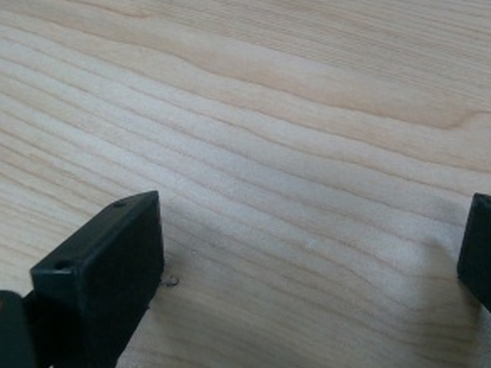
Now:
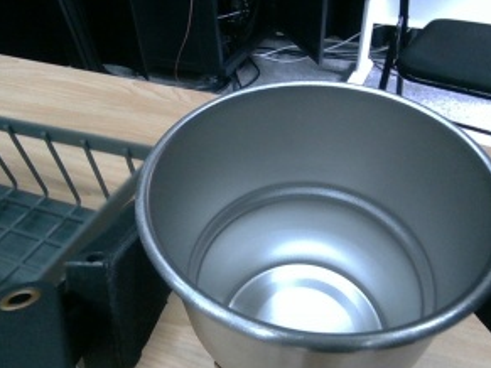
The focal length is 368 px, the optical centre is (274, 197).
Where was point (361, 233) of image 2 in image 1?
out of view
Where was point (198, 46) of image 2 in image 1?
out of view
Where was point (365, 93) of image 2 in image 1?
out of view
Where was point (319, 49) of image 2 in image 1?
out of view
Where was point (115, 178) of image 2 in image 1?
out of view
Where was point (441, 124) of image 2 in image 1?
out of view
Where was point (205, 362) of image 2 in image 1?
out of view
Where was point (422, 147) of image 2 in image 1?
out of view
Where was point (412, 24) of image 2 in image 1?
out of view
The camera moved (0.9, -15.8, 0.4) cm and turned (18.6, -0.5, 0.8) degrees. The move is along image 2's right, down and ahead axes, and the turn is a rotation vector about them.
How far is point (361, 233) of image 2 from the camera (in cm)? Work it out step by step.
Match in image 1: out of view, so can't triangulate
Depth: about 12.0 cm
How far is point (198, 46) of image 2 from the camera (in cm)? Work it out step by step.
Match in image 1: out of view, so can't triangulate
Depth: about 155.9 cm
